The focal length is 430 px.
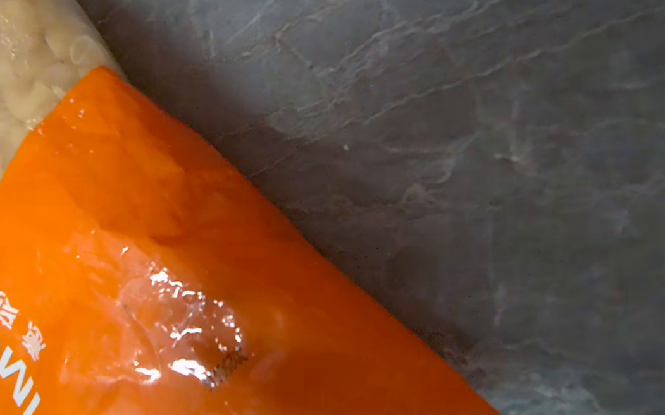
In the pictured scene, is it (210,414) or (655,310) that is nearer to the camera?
(210,414)

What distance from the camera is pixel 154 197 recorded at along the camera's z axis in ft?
0.390

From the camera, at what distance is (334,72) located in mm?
151

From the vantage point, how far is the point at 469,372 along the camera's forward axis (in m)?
0.141

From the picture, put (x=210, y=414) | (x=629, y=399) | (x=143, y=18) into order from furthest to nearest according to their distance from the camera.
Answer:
(x=143, y=18), (x=629, y=399), (x=210, y=414)

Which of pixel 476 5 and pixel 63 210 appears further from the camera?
pixel 476 5

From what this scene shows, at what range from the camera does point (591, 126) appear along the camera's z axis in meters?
0.141

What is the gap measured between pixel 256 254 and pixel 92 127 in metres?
0.067

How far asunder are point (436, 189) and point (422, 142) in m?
0.015

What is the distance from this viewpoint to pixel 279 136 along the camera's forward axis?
0.502 feet

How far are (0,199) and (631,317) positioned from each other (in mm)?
193

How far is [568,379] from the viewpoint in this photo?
5.42 inches

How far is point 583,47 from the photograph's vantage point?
0.142 metres

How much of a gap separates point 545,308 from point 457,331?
0.023 m

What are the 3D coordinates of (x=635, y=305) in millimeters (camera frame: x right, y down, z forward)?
(76, 25, 137)

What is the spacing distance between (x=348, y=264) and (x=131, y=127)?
0.271 ft

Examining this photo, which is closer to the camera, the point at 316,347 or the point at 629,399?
the point at 316,347

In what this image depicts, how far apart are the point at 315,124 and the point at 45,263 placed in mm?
101

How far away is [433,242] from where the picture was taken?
0.475 ft

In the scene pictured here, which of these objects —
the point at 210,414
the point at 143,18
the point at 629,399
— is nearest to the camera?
the point at 210,414

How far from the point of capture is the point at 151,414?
0.363 ft

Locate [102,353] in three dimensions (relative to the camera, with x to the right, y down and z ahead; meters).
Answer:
(-0.069, 0.042, 0.115)

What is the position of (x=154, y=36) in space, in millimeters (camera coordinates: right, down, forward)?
(-71, -65, 162)
